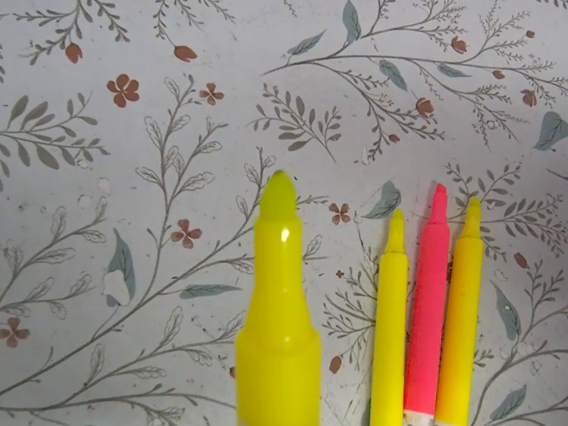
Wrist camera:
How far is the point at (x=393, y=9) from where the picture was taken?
Roughly 30.8 centimeters
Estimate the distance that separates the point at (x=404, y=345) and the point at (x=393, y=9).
Roughly 19.9 centimeters
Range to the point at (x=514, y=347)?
Roughly 25.4 centimeters
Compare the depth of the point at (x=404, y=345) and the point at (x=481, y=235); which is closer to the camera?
The point at (x=404, y=345)
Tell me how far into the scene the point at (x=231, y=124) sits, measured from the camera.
Roughly 25.7 centimeters
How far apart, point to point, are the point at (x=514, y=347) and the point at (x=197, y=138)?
Roughly 20.4 centimeters
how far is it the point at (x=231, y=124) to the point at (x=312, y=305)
Roughly 10.1 centimeters
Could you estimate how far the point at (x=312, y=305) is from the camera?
Roughly 23.6 centimeters
